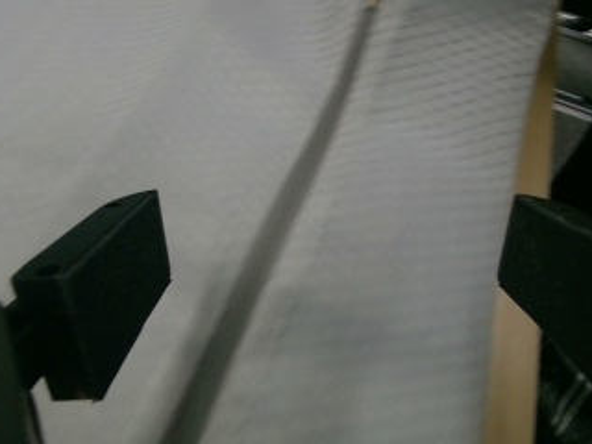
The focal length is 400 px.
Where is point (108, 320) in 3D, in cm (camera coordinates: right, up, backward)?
(-3.4, -1.8, -7.4)

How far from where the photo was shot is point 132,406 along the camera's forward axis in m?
0.12

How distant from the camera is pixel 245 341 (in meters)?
0.13

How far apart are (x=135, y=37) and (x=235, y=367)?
161mm

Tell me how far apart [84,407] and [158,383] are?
0.02 metres

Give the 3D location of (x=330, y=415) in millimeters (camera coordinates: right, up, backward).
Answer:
(11, -61, -126)

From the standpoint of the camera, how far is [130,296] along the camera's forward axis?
0.271 ft

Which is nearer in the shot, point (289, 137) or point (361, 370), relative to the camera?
point (361, 370)

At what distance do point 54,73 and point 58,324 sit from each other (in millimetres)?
156

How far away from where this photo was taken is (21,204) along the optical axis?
14.9 centimetres

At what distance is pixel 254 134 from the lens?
0.18 meters

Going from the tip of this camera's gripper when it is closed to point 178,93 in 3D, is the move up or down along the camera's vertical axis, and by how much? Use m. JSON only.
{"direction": "up", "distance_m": 0.053}

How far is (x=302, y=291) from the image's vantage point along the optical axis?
14.4 centimetres

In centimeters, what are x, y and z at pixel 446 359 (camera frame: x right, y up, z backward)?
(5.4, -4.9, -14.1)

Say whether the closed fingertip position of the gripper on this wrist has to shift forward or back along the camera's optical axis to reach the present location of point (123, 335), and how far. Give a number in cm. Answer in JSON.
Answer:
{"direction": "back", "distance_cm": 2.8}

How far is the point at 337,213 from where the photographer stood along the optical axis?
163mm

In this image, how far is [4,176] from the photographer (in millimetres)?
153

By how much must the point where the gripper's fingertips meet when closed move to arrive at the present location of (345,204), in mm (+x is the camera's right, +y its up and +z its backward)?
(12, 3, -58)

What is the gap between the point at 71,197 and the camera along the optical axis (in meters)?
0.15

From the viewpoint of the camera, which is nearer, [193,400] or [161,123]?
[193,400]

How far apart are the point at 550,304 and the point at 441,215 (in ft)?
0.29

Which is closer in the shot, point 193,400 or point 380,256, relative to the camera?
point 193,400

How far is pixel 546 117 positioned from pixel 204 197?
0.20 meters

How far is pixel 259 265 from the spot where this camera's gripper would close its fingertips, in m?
0.05

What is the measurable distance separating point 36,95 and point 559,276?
200 millimetres
